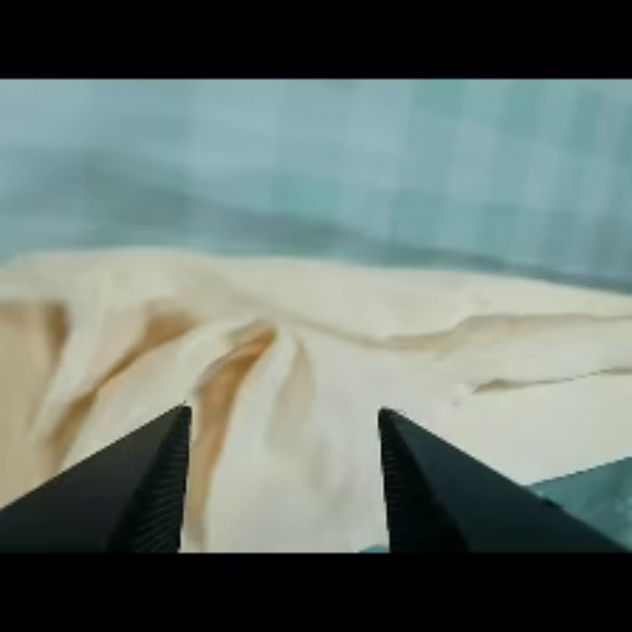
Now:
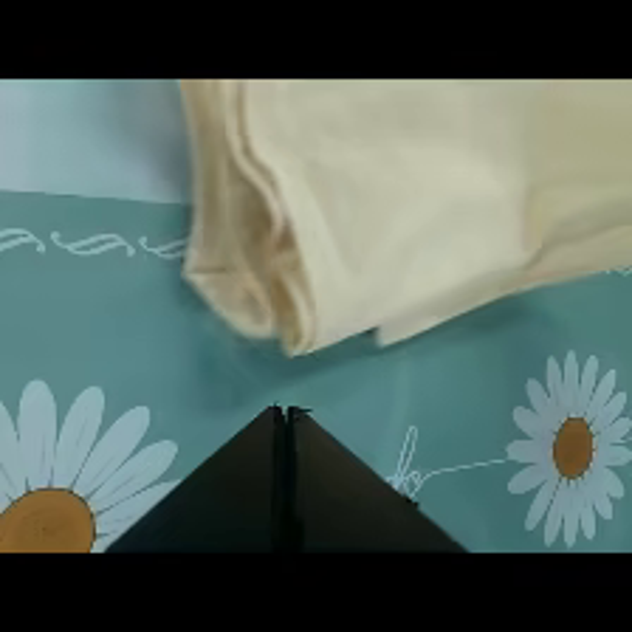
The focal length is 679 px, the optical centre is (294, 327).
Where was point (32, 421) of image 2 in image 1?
out of view
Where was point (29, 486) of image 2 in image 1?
out of view
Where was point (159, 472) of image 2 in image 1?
out of view
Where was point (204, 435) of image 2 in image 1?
out of view
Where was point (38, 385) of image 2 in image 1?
out of view
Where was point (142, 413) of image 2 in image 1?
out of view
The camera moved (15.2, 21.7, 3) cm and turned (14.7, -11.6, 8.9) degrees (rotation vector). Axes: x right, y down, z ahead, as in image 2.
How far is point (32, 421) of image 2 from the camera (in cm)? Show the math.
Same point in image 1: out of view, so can't triangulate
Depth by eye ≈ 25.8 cm
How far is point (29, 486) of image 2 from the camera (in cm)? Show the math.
Same point in image 1: out of view, so can't triangulate
Depth by eye ≈ 25.7 cm
